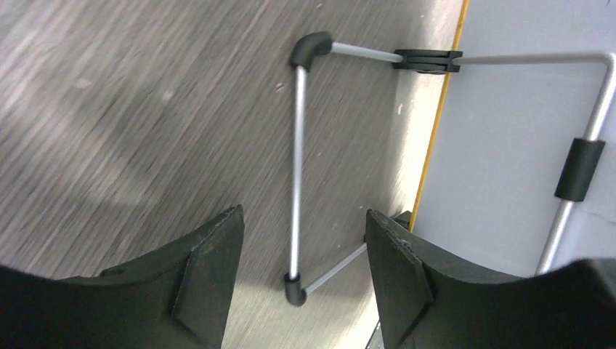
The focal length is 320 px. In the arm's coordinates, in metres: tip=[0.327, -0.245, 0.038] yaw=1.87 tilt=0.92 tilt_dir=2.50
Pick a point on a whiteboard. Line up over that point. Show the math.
Whiteboard: pixel (519, 107)
Where the gripper would land: (269, 199)
Gap right in the image ≈ 0.121 m
Gap up in the image ≈ 0.042 m
Image right, in the arm's axes = (cos(yaw), sin(yaw)) = (cos(1.87), sin(1.87)) = (-0.295, 0.956)
Image up, in the arm's axes = (-sin(yaw), cos(yaw)) = (-0.956, -0.295)
Move = gap right * image right + gap up * image up = 0.121 * (-0.295, 0.956) + 0.042 * (-0.956, -0.295) = (-0.076, 0.103) m
Goal = tip + move = (0.327, -0.245) + (-0.076, 0.103) = (0.251, -0.142) m
Distance to move = sqrt((-0.076)^2 + 0.103^2) = 0.128 m
Lined up before moving (within 0.02 m)? 0.128 >= 0.02, so no
